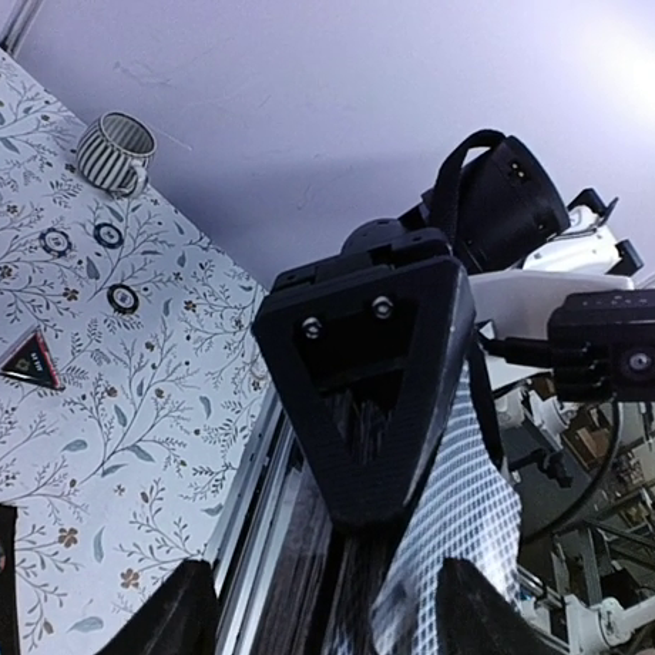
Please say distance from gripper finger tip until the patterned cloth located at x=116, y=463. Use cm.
37.0 centimetres in a straight line.
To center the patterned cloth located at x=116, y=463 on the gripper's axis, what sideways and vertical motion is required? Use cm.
Move the gripper 19.1 centimetres left and 19.1 centimetres down.
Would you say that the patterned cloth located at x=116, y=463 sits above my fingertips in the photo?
Yes.
